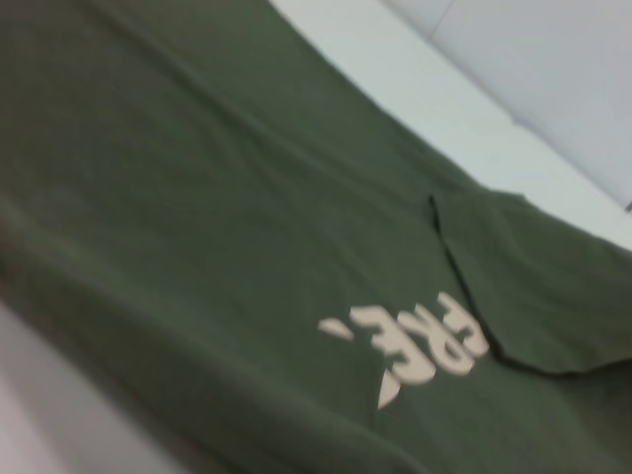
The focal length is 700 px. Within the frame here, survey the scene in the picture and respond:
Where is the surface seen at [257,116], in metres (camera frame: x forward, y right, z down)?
(0.530, -0.044, -0.091)

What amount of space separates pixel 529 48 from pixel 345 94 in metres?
0.390

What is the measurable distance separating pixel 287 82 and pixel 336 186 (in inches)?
6.24

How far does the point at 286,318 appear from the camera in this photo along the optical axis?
0.356 m

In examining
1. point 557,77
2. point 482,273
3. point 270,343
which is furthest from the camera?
point 557,77

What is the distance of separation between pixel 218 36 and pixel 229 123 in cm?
16.0

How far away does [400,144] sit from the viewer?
638mm

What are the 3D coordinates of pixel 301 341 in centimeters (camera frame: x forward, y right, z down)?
(34.8, -0.7, 5.2)

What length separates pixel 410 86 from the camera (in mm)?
814

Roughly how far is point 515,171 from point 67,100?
0.507 m

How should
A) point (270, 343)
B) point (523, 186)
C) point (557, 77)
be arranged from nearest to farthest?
1. point (270, 343)
2. point (523, 186)
3. point (557, 77)

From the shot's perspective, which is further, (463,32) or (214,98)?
(463,32)

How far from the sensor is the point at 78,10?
511 millimetres

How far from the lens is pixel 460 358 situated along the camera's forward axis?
0.409 meters

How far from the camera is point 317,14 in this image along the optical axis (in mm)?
846

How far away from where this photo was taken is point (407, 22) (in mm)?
1062

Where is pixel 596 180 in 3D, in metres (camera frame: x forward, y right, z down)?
(0.897, 0.357, -0.072)

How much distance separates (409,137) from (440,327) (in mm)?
280

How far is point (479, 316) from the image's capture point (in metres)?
0.458

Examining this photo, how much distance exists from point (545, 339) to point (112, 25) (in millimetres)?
381

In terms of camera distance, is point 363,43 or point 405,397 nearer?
point 405,397

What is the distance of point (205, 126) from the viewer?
0.471 metres
